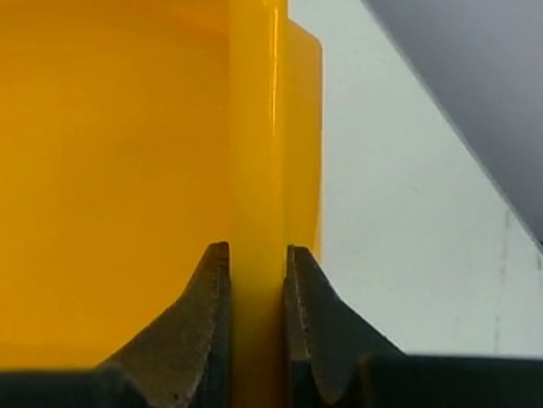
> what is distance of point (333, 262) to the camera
37.6 cm
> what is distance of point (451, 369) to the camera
3.6 cm
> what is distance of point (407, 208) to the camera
40.4 cm
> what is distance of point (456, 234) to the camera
41.3 cm
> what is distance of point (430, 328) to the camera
39.1 cm
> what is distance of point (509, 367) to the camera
3.6 cm
